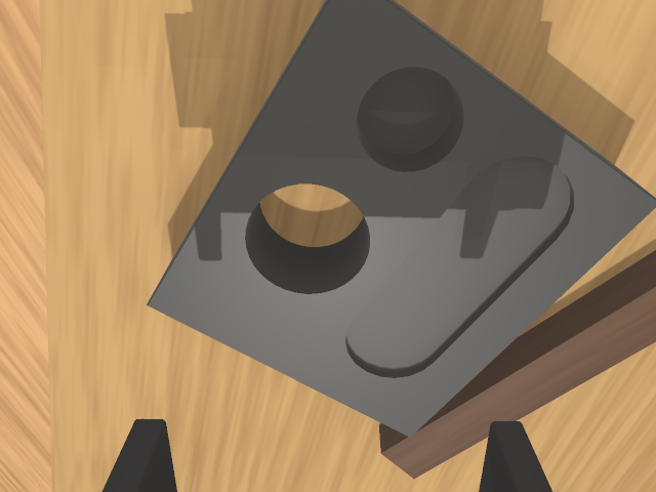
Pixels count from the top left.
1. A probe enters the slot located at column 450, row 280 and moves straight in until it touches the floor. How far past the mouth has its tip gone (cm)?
0.3
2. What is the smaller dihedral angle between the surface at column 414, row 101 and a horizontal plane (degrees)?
0
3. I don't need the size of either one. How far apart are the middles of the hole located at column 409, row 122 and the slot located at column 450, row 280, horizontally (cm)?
5.1
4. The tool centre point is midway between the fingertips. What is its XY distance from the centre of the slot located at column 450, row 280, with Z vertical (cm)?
3.7
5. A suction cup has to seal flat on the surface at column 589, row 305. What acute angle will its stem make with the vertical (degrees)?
90
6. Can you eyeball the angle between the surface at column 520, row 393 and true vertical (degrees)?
90
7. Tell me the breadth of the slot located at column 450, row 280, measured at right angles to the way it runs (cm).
3.2
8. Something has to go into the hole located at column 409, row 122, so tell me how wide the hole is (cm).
2.8
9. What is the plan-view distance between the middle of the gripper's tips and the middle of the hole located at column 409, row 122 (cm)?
6.3
